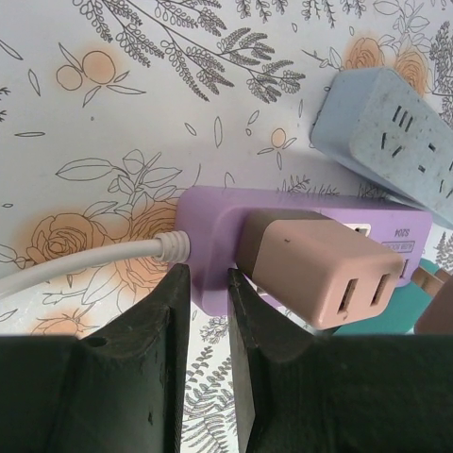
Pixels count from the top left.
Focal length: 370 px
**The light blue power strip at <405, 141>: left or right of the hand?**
right

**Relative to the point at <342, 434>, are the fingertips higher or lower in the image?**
higher

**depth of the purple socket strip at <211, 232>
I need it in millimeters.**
138

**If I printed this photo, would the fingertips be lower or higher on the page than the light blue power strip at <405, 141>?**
lower

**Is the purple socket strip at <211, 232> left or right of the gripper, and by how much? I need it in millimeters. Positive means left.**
-2

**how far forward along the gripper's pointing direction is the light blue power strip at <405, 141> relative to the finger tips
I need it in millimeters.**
74

